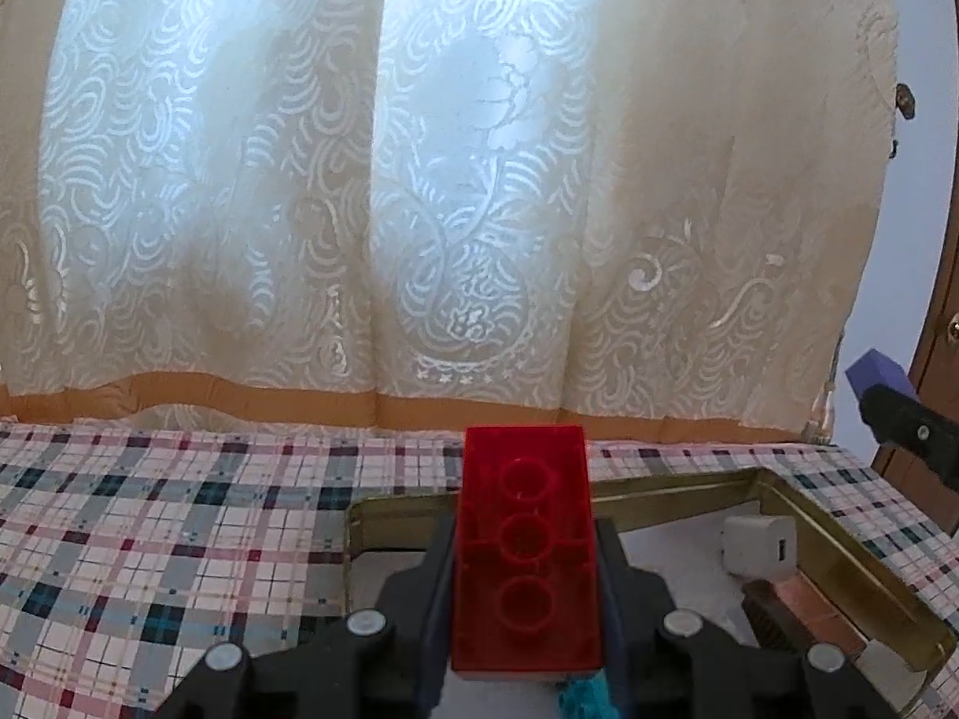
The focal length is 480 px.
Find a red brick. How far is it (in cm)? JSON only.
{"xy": [527, 551], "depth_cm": 11.0}
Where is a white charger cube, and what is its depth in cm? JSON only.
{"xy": [763, 543], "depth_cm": 23.9}
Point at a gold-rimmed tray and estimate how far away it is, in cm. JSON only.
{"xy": [846, 566], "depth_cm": 25.0}
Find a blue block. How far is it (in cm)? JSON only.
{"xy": [881, 377], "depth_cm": 16.2}
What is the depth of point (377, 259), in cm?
30.7
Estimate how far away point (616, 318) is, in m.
0.37
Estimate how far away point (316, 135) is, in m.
0.24
